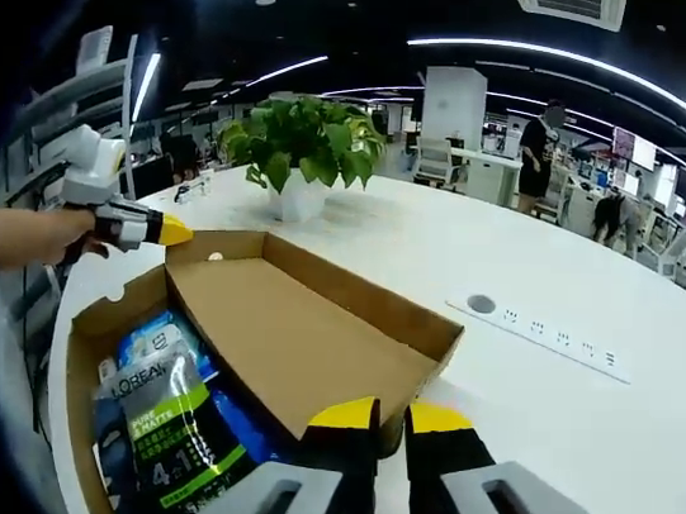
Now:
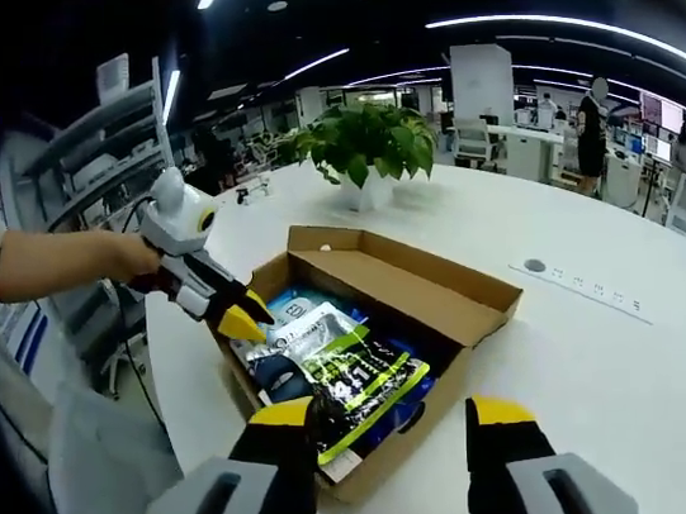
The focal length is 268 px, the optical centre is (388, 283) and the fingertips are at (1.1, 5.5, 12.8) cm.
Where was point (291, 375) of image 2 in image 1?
[118, 435]
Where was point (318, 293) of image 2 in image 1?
[186, 323]
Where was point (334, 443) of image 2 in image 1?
out of view
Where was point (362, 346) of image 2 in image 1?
[191, 420]
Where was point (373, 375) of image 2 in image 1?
[195, 468]
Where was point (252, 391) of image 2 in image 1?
[89, 442]
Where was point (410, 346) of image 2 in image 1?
[260, 429]
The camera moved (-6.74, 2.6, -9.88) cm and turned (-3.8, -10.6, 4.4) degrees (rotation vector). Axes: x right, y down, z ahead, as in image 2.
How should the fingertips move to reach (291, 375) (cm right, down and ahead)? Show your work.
Match in image 1: (118, 435)
Lens distortion: too large to triangulate
Depth by eye ≈ 22.1 cm
Right of the camera ≈ -8.8 cm
Down from the camera ≈ 8.3 cm
From the fingertips = (right, down, depth) - fingertips = (-8.8, 8.3, 22.1) - (1.1, 5.5, 12.8) = (-9.9, 2.8, 9.3) cm
Would the fingertips close on that exact spot? no
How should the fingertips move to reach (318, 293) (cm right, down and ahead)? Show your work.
Match in image 1: (186, 323)
Lens distortion: too large to triangulate
Depth by eye ≈ 34.9 cm
Right of the camera ≈ -9.3 cm
Down from the camera ≈ 1.2 cm
From the fingertips = (right, down, depth) - fingertips = (-9.3, 1.2, 34.9) - (1.1, 5.5, 12.8) = (-10.4, -4.3, 22.1) cm
Would the fingertips close on that exact spot? no
